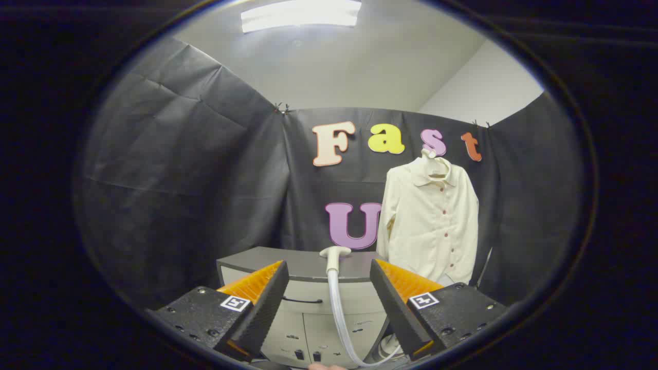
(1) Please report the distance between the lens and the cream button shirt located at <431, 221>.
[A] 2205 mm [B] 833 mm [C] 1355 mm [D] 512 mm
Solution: D
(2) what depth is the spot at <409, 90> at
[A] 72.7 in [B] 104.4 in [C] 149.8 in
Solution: A
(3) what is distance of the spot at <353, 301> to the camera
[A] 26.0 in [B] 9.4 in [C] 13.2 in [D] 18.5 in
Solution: C
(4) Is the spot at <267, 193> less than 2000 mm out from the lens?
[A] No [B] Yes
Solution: B
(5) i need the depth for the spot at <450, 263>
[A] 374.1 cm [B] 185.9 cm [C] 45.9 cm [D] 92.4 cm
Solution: C
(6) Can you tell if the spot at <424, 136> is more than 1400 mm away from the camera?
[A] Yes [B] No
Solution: B
